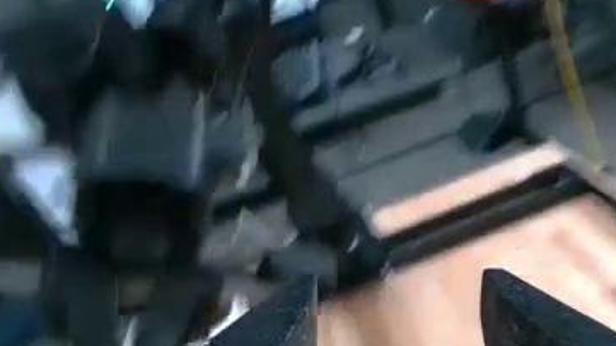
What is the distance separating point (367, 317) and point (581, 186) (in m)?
0.371

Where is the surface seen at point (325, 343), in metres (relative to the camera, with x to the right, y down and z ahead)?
(0.023, 0.221, 0.706)

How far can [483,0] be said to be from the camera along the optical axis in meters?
2.673

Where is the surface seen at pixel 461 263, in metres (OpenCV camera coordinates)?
(0.214, 0.126, 0.750)

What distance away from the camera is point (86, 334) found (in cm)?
22.7

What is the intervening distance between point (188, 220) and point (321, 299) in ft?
1.825

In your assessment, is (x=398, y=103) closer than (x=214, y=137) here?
No

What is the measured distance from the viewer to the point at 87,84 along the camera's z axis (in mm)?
274

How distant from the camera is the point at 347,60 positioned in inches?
51.42

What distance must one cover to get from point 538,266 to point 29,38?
2.046ft

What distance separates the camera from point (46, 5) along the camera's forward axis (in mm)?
250

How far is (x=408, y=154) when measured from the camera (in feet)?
10.733

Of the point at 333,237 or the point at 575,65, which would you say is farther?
the point at 575,65

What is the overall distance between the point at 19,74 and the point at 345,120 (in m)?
0.834

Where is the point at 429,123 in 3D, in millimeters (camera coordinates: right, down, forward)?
(799, -321, 3597)

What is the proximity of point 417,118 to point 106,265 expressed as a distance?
3.612 m

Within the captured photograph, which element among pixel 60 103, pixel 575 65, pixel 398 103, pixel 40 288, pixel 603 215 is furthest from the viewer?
pixel 575 65

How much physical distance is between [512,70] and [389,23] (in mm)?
1648

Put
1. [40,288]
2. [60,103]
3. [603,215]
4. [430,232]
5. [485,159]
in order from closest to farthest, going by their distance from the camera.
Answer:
[40,288], [60,103], [603,215], [430,232], [485,159]

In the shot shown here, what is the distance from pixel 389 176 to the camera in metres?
3.110

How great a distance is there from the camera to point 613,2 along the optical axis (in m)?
3.152

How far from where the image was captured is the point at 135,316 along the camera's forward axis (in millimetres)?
241

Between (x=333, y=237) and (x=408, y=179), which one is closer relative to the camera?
(x=333, y=237)
